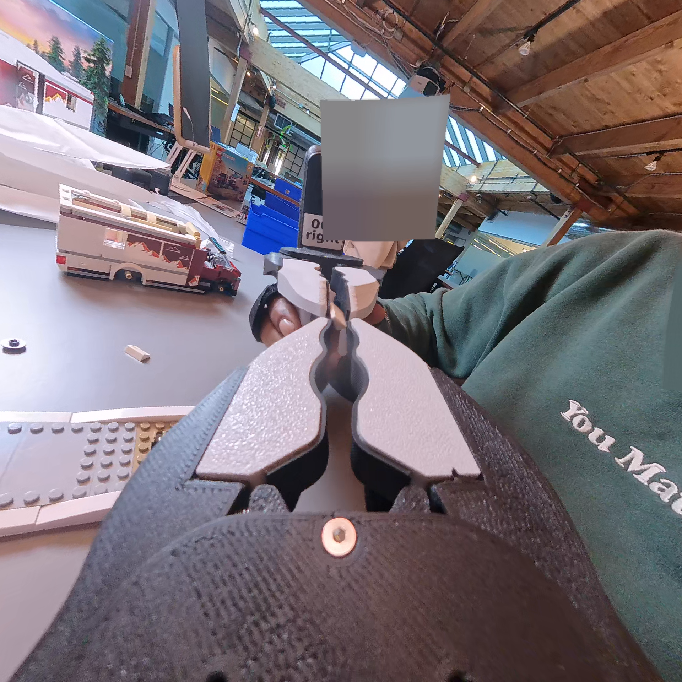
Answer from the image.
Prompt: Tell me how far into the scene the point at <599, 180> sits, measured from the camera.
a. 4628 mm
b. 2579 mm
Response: a

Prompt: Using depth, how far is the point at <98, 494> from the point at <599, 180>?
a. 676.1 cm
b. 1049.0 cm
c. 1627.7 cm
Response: a

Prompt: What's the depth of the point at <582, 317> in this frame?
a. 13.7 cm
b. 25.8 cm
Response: b

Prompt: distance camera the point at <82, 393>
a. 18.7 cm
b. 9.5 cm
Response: a

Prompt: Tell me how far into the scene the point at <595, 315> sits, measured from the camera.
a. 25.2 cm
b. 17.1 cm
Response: a

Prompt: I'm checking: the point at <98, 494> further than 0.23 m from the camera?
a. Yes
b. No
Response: b

